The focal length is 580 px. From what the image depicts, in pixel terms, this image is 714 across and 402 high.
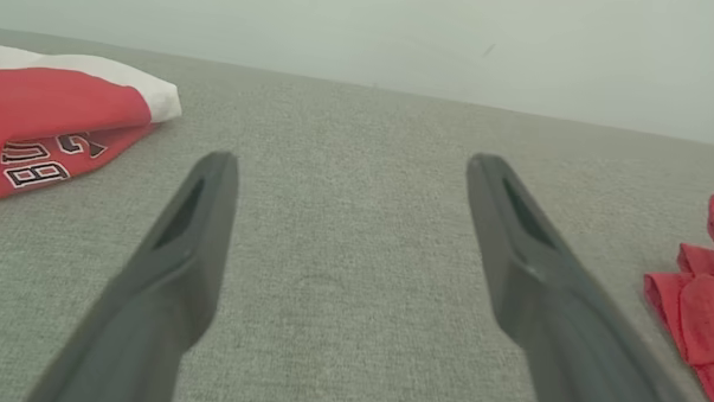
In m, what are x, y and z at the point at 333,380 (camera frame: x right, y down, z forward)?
(-0.009, 0.069, 0.228)

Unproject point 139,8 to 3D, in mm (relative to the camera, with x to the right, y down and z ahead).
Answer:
(-234, -207, 593)

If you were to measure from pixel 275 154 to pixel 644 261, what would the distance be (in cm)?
22.0

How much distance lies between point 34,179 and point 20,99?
0.04 meters

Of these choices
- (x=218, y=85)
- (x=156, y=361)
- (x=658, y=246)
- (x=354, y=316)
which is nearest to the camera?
(x=156, y=361)

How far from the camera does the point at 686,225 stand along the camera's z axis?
37.8cm

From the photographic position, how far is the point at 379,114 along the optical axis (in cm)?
42.2

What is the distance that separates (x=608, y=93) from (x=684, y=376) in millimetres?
507

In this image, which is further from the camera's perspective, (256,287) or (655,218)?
(655,218)

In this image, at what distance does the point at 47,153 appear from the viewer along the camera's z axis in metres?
0.27

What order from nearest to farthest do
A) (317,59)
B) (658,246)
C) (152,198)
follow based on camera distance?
(152,198), (658,246), (317,59)

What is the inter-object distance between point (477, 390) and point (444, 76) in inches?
19.22

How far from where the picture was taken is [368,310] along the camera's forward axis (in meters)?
0.26

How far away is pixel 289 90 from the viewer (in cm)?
42.8

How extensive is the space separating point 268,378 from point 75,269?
9.6 cm

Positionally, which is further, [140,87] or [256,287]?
[140,87]

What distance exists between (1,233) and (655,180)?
41.6 centimetres

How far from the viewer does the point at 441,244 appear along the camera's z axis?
302 millimetres

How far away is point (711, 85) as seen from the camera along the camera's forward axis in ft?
2.32

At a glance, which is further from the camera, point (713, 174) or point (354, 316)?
point (713, 174)

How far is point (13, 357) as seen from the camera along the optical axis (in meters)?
0.21

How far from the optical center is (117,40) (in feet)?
2.00

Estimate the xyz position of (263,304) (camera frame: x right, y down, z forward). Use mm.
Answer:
(-40, 44, 248)
